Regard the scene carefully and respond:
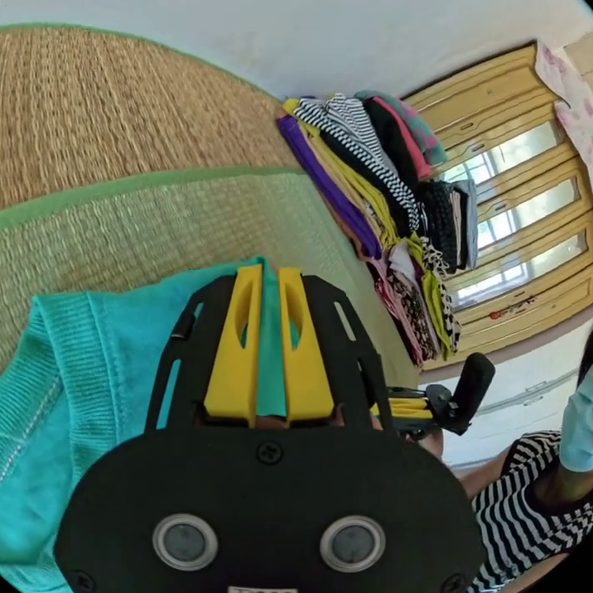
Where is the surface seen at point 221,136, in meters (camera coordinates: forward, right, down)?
(0.339, -0.128, -0.285)

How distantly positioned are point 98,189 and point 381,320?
80.4 centimetres

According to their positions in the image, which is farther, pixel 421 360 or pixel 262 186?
pixel 421 360

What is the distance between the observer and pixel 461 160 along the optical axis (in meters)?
1.339

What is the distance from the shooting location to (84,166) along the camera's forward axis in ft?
0.469

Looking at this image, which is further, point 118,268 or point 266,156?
point 266,156

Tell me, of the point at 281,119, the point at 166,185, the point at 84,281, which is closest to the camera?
the point at 84,281

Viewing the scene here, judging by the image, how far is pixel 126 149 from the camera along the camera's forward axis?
184 millimetres

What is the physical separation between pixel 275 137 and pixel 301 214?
249 mm

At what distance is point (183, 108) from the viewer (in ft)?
0.893

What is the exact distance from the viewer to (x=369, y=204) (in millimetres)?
637

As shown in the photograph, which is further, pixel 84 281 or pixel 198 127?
pixel 198 127

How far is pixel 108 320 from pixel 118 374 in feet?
0.136

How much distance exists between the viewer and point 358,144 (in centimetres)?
54.7

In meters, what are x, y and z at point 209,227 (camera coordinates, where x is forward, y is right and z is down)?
(0.269, -0.108, -0.086)

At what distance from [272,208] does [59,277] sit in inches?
13.92

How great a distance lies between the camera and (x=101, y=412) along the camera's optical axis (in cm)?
11.6

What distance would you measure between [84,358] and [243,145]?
0.440m

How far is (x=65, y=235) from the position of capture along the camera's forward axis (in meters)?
0.125

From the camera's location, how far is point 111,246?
0.530ft

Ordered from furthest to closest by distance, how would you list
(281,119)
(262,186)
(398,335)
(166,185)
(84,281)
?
1. (398,335)
2. (281,119)
3. (262,186)
4. (166,185)
5. (84,281)

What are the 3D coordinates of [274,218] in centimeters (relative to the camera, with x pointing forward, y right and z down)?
(40.3, -3.8, -14.1)

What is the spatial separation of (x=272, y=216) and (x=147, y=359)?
1.034 ft
